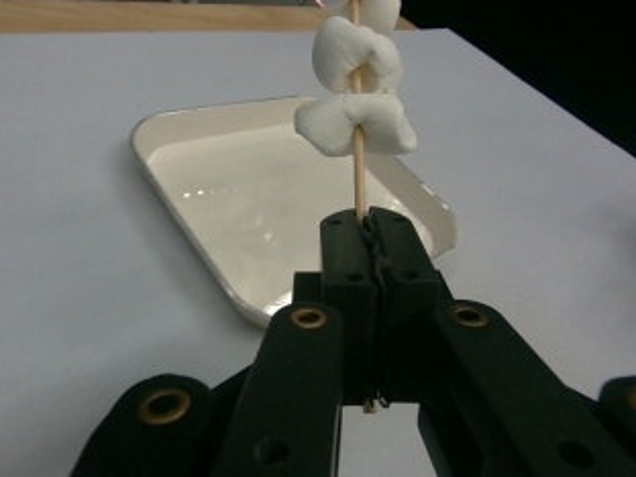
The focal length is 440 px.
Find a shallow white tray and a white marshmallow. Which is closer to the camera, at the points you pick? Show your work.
Shallow white tray: pixel (249, 186), depth ≈ 25.5 cm
White marshmallow: pixel (351, 45), depth ≈ 10.3 cm
Compare the depths: 10.3 < 25.5
Closer: white marshmallow
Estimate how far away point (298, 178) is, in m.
0.274
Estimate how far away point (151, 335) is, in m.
0.180
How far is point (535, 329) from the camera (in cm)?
24.8
